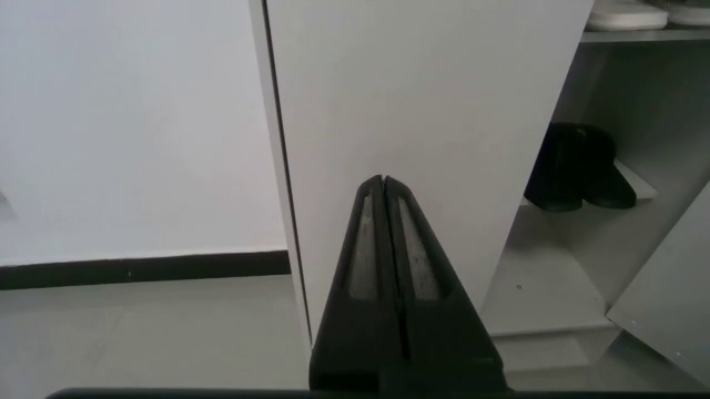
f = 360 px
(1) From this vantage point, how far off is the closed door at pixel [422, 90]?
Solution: around 0.278 meters
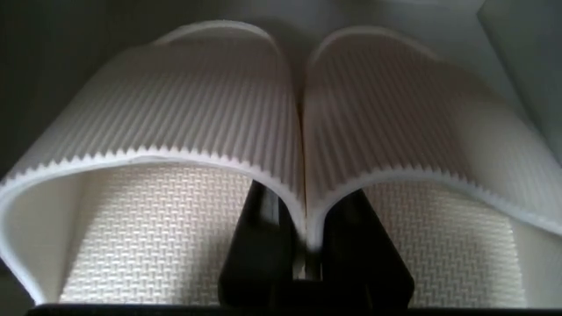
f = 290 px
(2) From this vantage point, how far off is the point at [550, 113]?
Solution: around 0.212 meters
